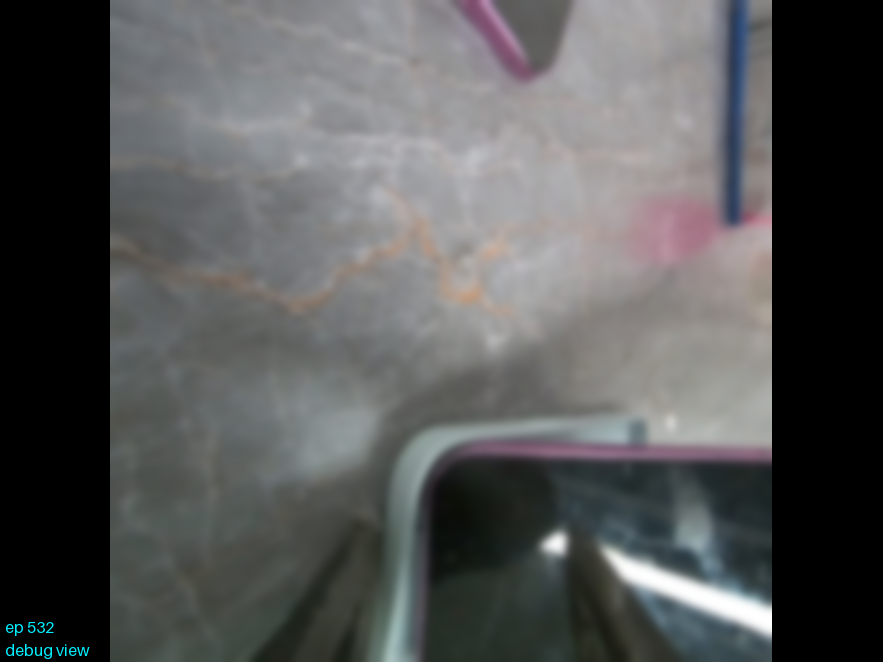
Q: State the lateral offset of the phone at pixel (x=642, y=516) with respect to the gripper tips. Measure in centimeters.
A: right 5 cm
